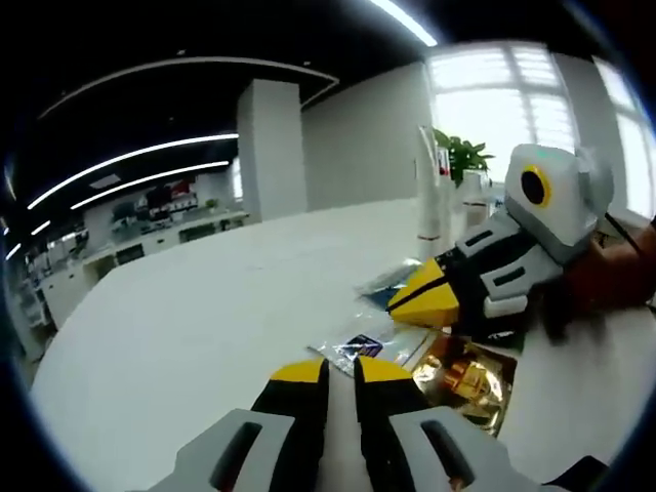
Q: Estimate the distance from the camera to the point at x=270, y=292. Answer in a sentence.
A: The z-distance from the camera to the point at x=270, y=292 is 0.8 feet.
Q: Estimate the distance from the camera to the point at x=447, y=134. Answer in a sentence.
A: The z-distance from the camera to the point at x=447, y=134 is 6.2 feet.
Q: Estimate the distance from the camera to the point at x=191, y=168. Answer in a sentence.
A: The z-distance from the camera to the point at x=191, y=168 is 12.7 feet.
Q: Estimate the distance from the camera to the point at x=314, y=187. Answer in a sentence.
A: The z-distance from the camera to the point at x=314, y=187 is 12.4 feet.
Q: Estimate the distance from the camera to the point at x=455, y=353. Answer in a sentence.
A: The z-distance from the camera to the point at x=455, y=353 is 0.4 feet.
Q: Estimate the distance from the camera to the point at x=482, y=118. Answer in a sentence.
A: The z-distance from the camera to the point at x=482, y=118 is 5.0 feet.
